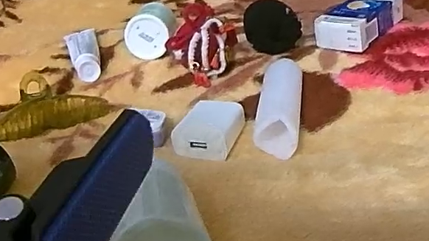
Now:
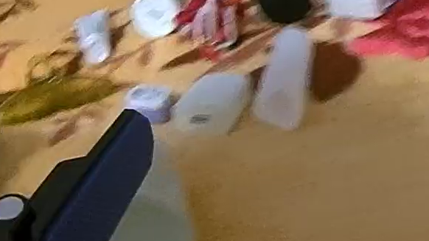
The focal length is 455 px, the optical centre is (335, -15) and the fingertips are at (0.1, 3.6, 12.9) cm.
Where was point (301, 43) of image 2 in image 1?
[293, 73]
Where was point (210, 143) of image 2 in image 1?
[210, 168]
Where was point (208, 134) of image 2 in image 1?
[207, 160]
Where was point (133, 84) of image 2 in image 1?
[127, 105]
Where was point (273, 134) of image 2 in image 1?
[269, 162]
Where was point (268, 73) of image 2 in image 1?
[261, 101]
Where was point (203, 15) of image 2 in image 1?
[196, 40]
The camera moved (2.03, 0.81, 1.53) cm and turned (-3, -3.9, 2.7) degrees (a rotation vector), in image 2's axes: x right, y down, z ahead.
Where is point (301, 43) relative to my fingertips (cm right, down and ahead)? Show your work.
In image 1: (293, 73)
Lens distortion: small
Without the rotation = (293, 73) rotated by (3, 3.9, -2.7) degrees = (328, 49)
Shift in x = 328 − 301 = 27 px
Pixels from centre = 328 − 335 = -7 px
Depth = (focal length × move right − pixels from centre × move ahead) / shift = (455 × 2.03 − (-7) × 1.53) / 27 = (923.65 − (-10.71)) / 27 = 934.36 / 27 = 34.6 cm
Right of the camera = (x − centre x) × depth / focal length = (301 − 335) × 34.6 / 455 = -2.6 cm
Down from the camera = (y − centre y) × depth / focal length = (43 − (-15)) × 34.6 / 455 = 4.4 cm
Offset = (right, down, depth) − fingertips = (-2.6, 4.4, 34.6) − (0.1, 3.6, 12.9) = (-2.7, 0.8, 21.7) cm
If I closed now, would that point be between the fingertips? no
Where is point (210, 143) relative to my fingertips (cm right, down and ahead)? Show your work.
In image 1: (210, 168)
Lens distortion: large, but it mostly cancels out here
Without the rotation = (210, 168) rotated by (3, 3.9, -2.7) degrees = (253, 143)
Shift in x = 253 − 210 = 43 px
Pixels from centre = 253 − 335 = -82 px
Depth = (focal length × move right − pixels from centre × move ahead) / shift = (455 × 2.03 − (-82) × 1.53) / 43 = (923.65 − (-125.46)) / 43 = 1049.11 / 43 = 24.4 cm
Right of the camera ≈ -7.2 cm
Down from the camera ≈ 9.1 cm
Offset = (right, down, depth) − fingertips = (-7.2, 9.1, 24.4) − (0.1, 3.6, 12.9) = (-7.3, 5.5, 11.5) cm
If I closed now, would that point be between the fingertips? no
